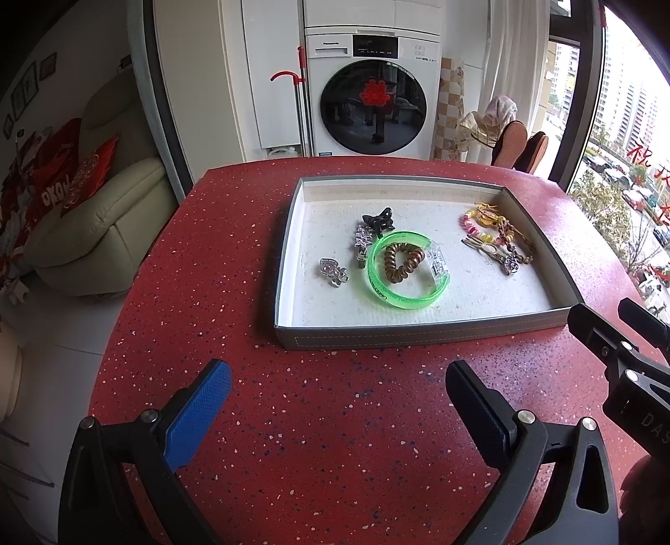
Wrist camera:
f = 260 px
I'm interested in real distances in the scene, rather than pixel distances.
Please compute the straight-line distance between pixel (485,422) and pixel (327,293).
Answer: approximately 174 millimetres
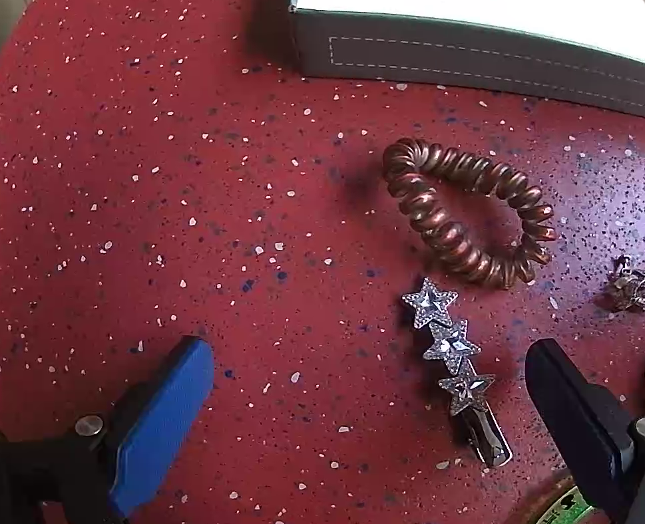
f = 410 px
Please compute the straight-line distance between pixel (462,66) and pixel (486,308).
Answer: approximately 84 millimetres
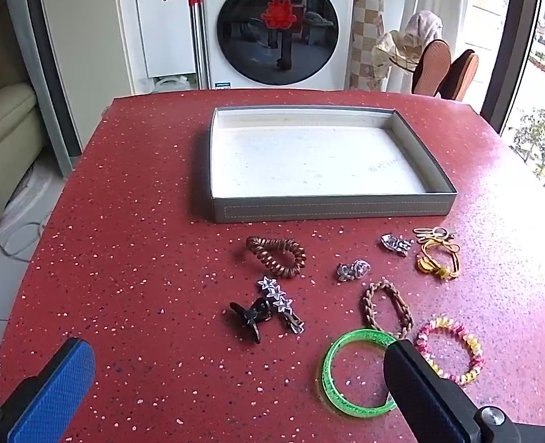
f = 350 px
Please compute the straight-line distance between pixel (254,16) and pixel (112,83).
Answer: approximately 596 millimetres
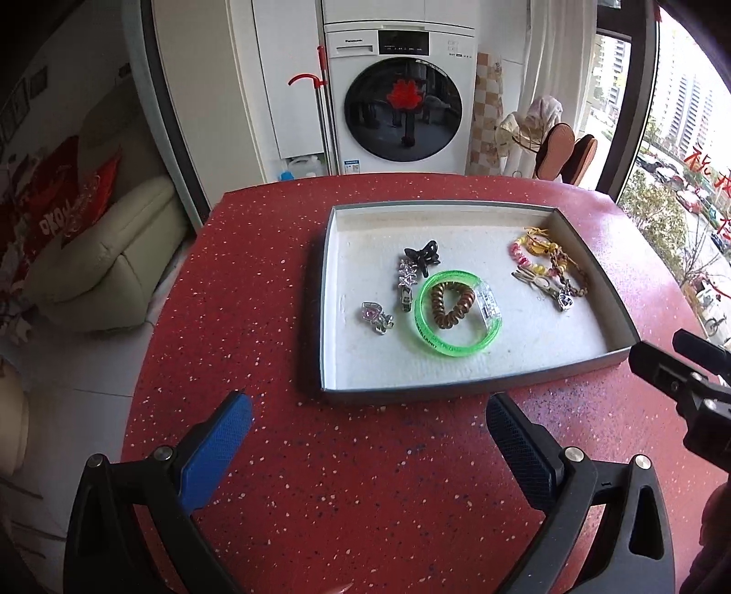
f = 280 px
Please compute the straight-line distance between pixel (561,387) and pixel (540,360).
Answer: approximately 31 millimetres
